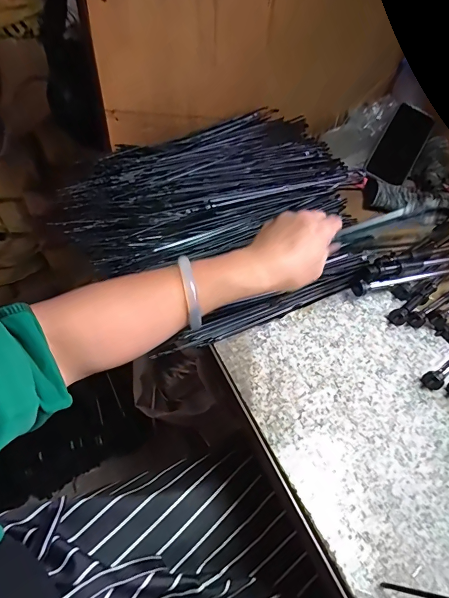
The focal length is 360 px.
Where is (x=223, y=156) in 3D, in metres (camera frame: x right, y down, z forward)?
(-0.001, -0.198, 0.500)

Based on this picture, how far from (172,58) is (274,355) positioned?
0.414 meters

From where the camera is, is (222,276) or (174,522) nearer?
(222,276)

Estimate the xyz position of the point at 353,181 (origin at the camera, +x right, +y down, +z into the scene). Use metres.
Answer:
(0.187, -0.171, 0.523)

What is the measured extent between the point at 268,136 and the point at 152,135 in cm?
18.1

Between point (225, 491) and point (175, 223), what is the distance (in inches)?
13.20

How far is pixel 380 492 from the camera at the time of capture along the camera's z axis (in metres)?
0.322

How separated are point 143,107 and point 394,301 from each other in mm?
442

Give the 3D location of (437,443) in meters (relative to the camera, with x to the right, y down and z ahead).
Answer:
(0.210, 0.142, 0.354)

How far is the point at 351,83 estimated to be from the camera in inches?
24.72

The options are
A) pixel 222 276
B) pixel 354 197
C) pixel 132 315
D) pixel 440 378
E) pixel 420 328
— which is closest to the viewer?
pixel 132 315

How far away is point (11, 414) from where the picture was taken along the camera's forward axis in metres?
0.238

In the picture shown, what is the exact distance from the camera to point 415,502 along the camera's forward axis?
0.319 metres

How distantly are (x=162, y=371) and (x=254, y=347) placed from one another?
463 millimetres

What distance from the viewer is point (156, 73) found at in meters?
0.491

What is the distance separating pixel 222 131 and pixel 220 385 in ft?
1.704

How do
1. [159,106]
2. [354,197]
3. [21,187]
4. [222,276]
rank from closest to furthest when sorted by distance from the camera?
[222,276], [159,106], [354,197], [21,187]

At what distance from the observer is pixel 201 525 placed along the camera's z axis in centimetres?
41.1

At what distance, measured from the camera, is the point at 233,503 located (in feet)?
1.415

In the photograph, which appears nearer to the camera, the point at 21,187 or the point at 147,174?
the point at 147,174

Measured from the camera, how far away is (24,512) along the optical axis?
0.394 m

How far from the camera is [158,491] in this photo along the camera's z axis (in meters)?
0.420

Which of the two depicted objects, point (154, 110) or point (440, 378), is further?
point (154, 110)
